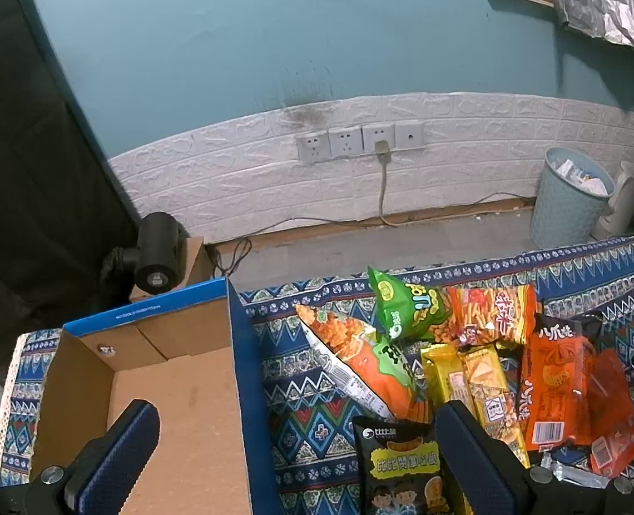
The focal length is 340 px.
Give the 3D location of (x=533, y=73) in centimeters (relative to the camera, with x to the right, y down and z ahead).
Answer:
(59.3, -52.7, 70.3)

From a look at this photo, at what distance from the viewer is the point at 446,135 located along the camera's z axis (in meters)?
0.859

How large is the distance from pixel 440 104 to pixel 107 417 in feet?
3.135

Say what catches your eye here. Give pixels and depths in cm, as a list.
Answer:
- tabletop [313,430]: 31.3 cm
- green puffed bag [402,305]: 32.4 cm
- orange-and-green crisp bag [365,368]: 29.4 cm
- pale blue waste bin [570,202]: 74.9 cm
- orange stick-snack bag [491,312]: 33.3 cm

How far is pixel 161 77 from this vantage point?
0.674 meters

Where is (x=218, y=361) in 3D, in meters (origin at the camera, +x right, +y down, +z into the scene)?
(-0.119, 0.124, 0.390)

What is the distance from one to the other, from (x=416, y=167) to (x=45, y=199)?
93.6 centimetres

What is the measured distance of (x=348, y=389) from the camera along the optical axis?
0.972 ft

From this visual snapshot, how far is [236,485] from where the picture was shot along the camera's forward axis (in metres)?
0.283

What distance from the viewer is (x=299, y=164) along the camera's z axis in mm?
911

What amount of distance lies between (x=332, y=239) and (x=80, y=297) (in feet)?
2.420

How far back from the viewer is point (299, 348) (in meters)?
0.386

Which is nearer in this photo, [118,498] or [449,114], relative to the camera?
[118,498]

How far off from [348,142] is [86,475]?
0.904m

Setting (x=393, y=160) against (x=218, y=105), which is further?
(x=393, y=160)

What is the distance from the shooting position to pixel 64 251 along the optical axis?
59.5 cm

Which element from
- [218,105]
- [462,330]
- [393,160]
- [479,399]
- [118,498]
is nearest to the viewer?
[118,498]

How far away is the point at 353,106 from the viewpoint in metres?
0.800
